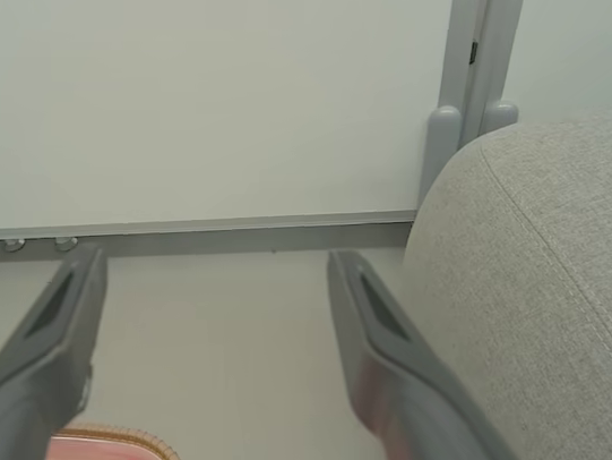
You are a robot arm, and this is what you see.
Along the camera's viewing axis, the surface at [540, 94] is 75.5 cm out.
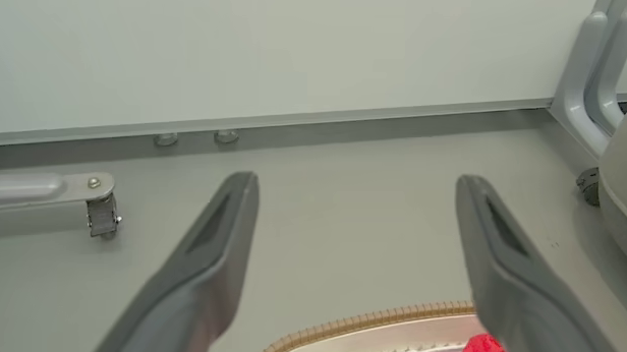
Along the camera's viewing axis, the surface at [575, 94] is 80.2 cm out.
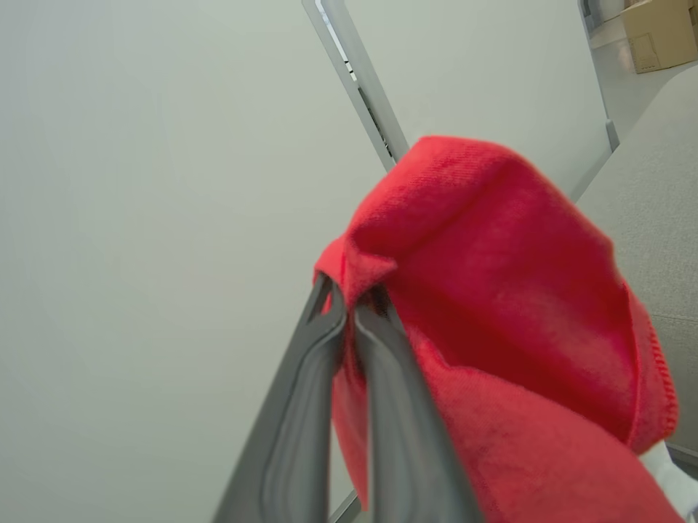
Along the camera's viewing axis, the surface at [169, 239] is 50.6 cm out.
